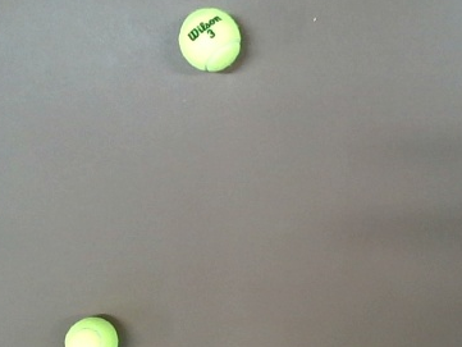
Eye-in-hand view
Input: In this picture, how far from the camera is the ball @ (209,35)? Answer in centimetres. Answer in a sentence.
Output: In this image, the depth of the ball @ (209,35) is roughly 53.4 centimetres.
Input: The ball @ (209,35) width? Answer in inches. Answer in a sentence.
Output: To grasp the ball @ (209,35), the gripper must open about 2.6 inches.
